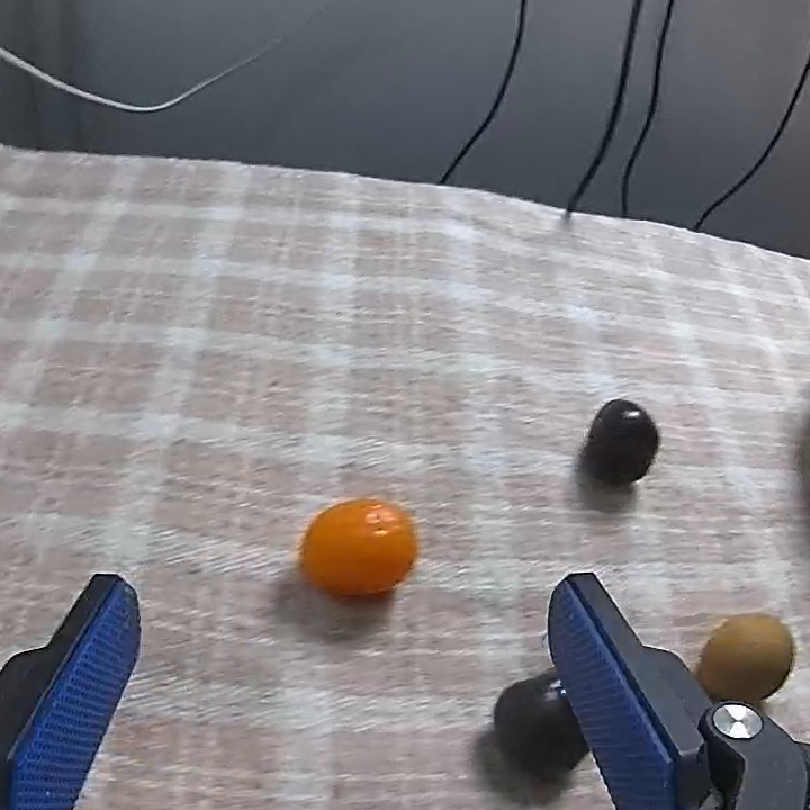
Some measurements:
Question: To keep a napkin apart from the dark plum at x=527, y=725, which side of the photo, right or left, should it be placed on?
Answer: left

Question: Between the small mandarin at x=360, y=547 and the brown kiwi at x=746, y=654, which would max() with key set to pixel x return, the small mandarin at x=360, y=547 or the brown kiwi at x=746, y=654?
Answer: the brown kiwi

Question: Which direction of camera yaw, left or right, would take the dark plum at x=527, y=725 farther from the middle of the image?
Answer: left

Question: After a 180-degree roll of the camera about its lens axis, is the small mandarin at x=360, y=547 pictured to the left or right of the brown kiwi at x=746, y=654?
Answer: right

